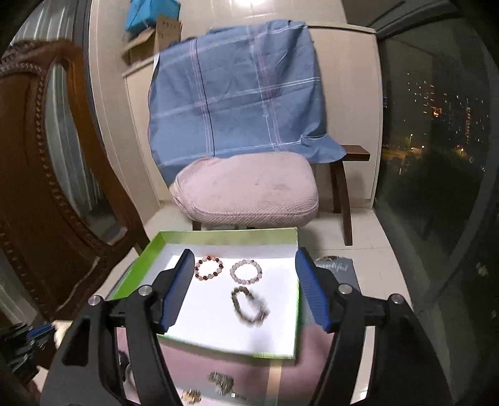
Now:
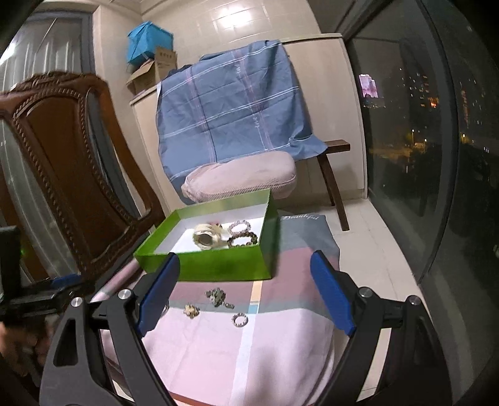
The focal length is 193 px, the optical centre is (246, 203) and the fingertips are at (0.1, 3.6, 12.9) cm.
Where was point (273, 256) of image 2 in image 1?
[298, 338]
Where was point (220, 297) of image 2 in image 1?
[227, 385]
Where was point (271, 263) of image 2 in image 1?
[296, 349]
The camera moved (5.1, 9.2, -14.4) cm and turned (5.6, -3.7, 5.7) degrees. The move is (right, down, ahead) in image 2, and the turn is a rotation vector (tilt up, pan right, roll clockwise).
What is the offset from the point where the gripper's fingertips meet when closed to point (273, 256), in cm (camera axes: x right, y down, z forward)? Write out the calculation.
In image 1: (298, 338)
Lens distortion: too large to triangulate
Depth ~ 32.8 cm
Right of the camera ~ 4.8 cm
Down from the camera ~ 9.4 cm
From the fingertips = (right, down, depth) - fingertips = (4.8, 9.4, 32.8) - (0.1, 3.6, 12.9) = (4.7, 5.8, 19.9) cm
Between the fingers? no
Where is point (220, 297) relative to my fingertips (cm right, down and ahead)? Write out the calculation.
In image 1: (227, 385)
Lens distortion: too large to triangulate
Depth ~ 27.7 cm
Right of the camera ~ -4.0 cm
Down from the camera ~ 14.8 cm
From the fingertips = (right, down, depth) - fingertips = (-4.0, 14.8, 27.7) - (0.1, 3.6, 12.9) = (-4.1, 11.2, 14.8) cm
Between the fingers? no
